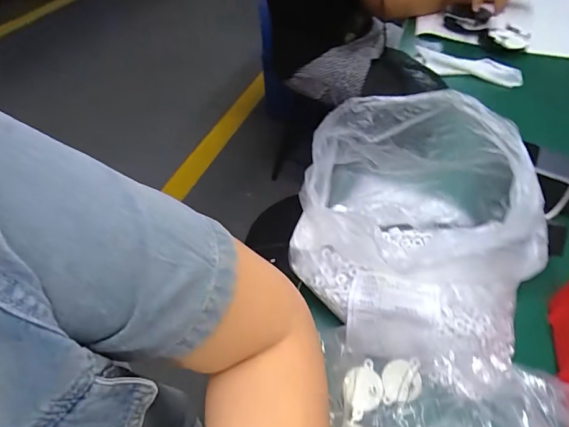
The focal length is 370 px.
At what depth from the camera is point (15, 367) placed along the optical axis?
17.8 centimetres

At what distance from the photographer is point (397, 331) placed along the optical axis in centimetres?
31.7

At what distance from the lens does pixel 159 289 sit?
0.215 meters

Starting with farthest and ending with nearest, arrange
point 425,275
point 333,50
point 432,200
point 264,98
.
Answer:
point 264,98, point 333,50, point 432,200, point 425,275

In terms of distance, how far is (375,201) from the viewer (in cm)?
39.4

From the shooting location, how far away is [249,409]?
25.6 centimetres

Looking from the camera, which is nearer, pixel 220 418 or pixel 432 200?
pixel 220 418

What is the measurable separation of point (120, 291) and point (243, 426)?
123mm

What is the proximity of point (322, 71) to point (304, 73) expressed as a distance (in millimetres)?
53

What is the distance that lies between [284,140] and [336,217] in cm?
106.8

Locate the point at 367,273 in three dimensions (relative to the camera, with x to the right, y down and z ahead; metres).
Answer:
(0.077, 0.055, 0.342)

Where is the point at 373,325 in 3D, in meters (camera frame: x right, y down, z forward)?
(0.078, 0.097, 0.319)

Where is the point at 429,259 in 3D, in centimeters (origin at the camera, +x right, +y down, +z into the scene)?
(10.2, 3.2, 25.5)

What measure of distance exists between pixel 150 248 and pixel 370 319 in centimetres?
19.5

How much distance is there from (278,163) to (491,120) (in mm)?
1191

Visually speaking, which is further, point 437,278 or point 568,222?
point 568,222

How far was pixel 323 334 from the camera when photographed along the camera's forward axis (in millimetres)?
338

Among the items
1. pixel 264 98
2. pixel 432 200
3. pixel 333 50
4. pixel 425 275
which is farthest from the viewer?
pixel 264 98

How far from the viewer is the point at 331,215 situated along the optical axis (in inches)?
13.92

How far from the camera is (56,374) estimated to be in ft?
0.611

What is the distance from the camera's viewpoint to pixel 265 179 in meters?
1.478

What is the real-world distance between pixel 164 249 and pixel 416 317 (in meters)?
0.206

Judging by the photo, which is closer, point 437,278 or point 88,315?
point 88,315
